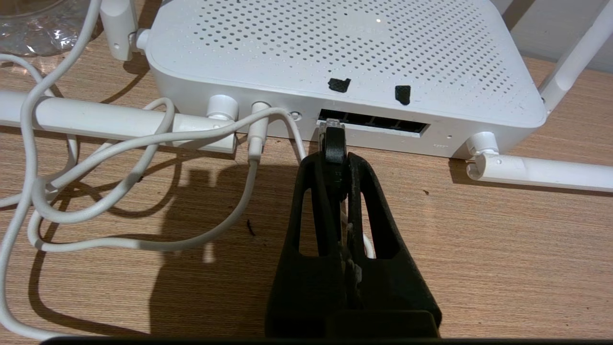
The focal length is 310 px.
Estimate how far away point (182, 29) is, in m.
0.148
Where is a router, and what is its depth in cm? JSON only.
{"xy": [334, 48], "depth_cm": 15.9}
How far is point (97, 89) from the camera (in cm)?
16.9
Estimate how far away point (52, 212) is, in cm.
9.5
